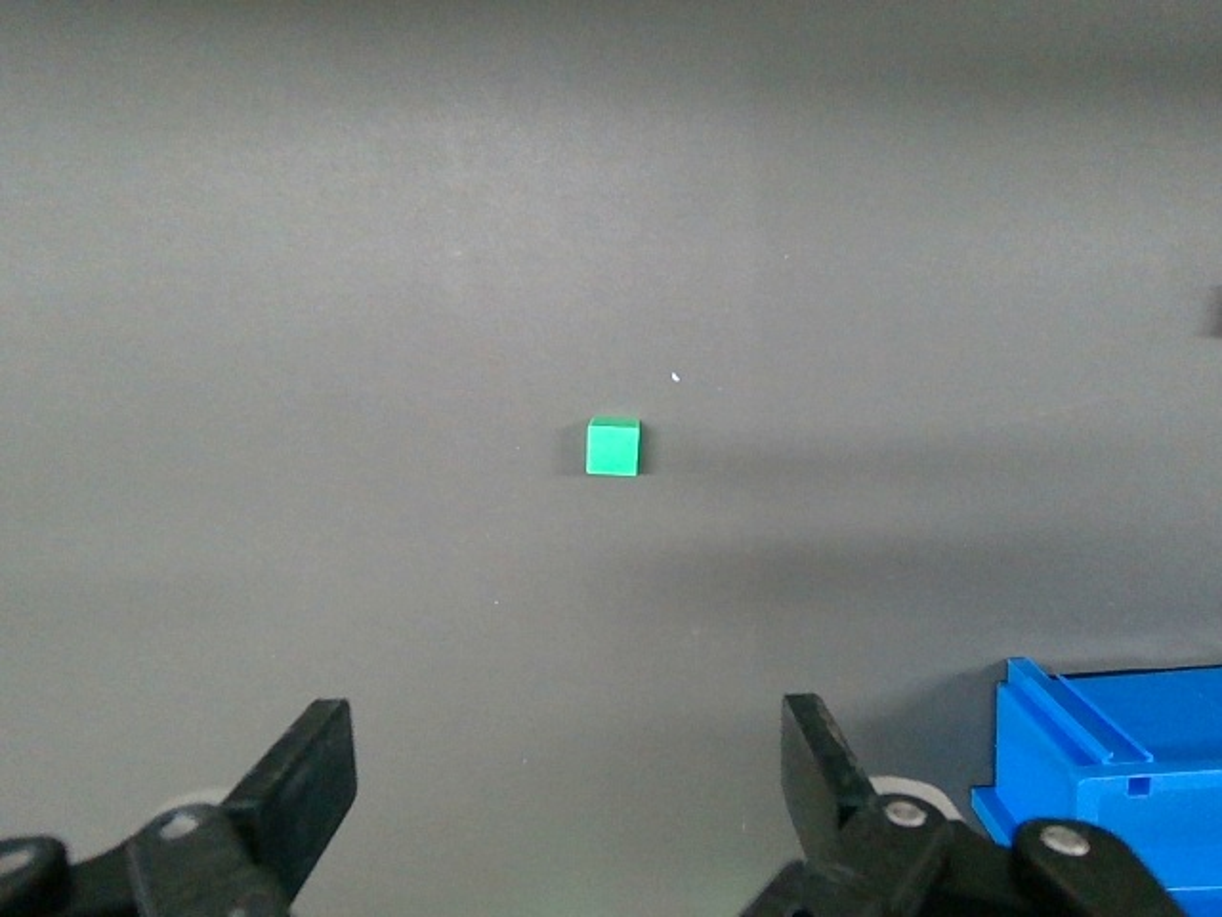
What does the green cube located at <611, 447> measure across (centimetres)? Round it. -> 4
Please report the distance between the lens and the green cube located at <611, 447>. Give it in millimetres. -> 524
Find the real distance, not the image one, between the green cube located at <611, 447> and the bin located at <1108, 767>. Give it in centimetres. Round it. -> 37
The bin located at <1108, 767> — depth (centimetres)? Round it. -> 45
